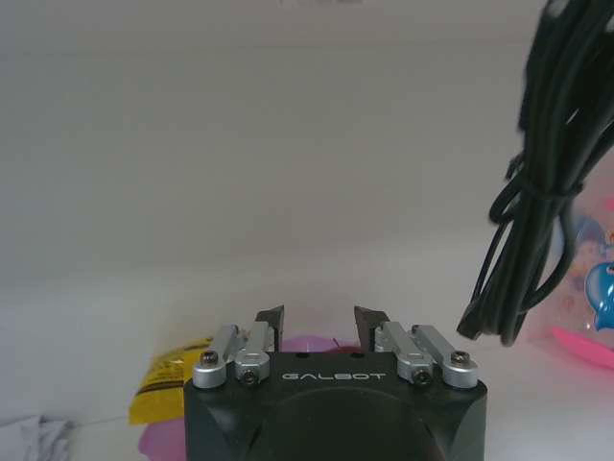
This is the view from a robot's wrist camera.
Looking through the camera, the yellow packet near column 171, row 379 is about 27 cm away.
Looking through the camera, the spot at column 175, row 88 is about 31 cm away.
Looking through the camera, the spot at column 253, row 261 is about 36 cm away.
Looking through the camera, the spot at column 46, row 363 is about 34 cm away.
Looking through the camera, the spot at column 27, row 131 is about 30 cm away.
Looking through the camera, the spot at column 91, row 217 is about 32 cm away.
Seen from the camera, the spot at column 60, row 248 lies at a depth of 32 cm.
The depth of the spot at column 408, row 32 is 30 cm.
